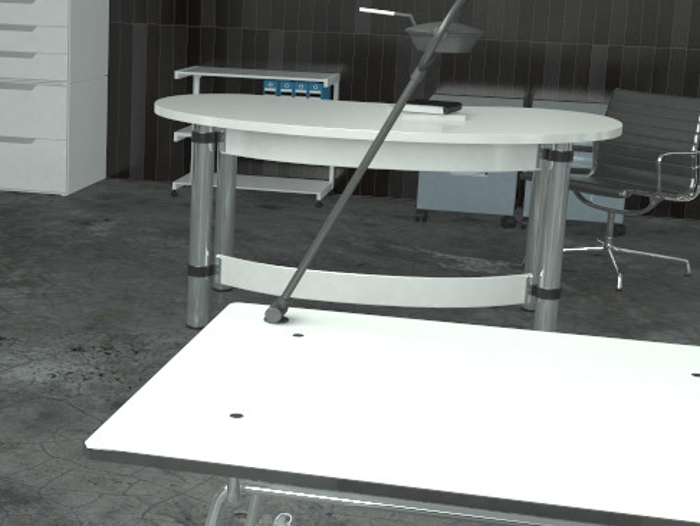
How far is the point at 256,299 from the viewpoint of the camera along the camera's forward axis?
15.5 feet

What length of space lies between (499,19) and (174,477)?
161 inches

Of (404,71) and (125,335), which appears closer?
(125,335)

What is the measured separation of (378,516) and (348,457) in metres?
1.47

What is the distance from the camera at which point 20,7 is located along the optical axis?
250 inches

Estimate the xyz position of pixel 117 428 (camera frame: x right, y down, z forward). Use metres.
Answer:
(-0.29, 0.20, 1.58)

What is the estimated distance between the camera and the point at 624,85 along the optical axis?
6567 mm

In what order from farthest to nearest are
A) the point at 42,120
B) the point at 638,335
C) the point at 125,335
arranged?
the point at 42,120
the point at 638,335
the point at 125,335

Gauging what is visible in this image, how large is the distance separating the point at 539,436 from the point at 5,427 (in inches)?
81.4

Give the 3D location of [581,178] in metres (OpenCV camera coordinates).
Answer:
(0.95, -0.35, 5.31)

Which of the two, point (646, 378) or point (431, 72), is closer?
point (646, 378)

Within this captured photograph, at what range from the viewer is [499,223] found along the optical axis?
6376 mm

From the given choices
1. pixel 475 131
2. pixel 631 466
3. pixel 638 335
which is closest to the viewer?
pixel 631 466

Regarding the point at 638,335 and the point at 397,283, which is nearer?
the point at 397,283

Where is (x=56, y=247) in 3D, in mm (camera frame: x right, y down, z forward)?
(-1249, -63, 5380)

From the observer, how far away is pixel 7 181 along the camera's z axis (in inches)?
259

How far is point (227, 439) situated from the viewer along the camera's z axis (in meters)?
1.57

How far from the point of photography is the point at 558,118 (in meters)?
4.39

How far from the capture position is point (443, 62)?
21.9 feet

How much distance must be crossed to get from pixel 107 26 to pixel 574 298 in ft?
10.6

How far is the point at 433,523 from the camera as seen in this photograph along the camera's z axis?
2943mm

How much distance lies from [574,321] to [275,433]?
3.19 m

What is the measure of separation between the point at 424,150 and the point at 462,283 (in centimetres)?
46
